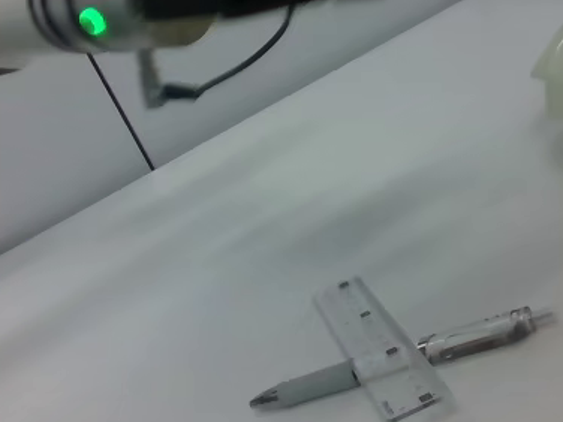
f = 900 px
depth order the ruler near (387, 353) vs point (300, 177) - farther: point (300, 177)
